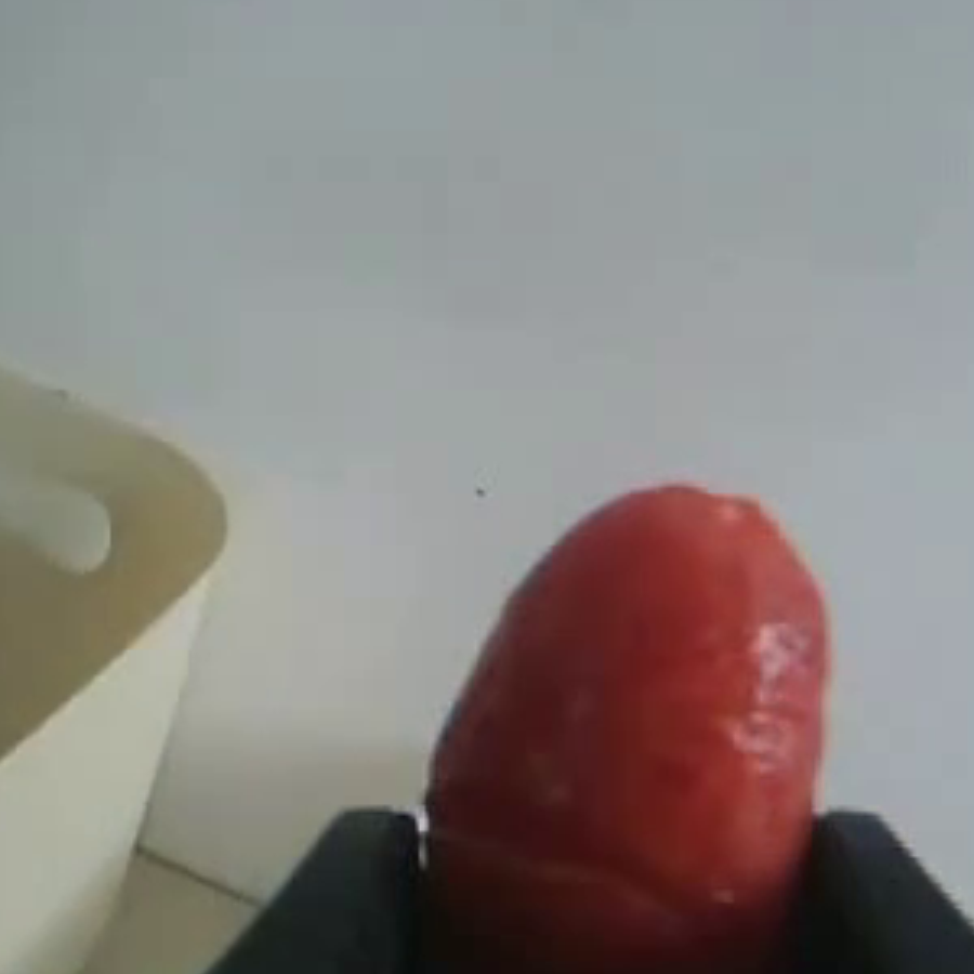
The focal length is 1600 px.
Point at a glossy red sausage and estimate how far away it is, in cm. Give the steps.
Position in the image: (628, 748)
Opposite edges: (430, 902), (787, 911)
Size in pixels = sqrt((787 - 430)^2 + (911 - 902)^2) = 357 px
True size: about 2.4 cm
Depth = focal length * true size / size in pixels = 1600 * 2.4 / 357 = 10.8 cm
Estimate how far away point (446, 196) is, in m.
0.389
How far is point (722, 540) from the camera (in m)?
0.108
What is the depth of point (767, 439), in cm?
38.9
